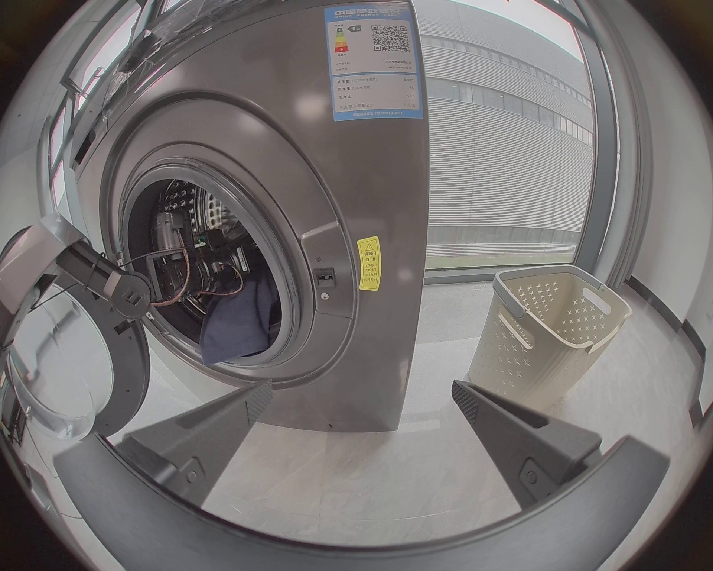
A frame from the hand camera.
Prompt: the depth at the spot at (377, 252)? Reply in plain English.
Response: About 17.6 cm.

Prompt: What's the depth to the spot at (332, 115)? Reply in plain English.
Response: Somewhere near 11.7 cm.

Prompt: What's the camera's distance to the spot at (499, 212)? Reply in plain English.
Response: 87.8 cm or so.

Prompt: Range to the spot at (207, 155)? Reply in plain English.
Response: 13.4 cm or so.

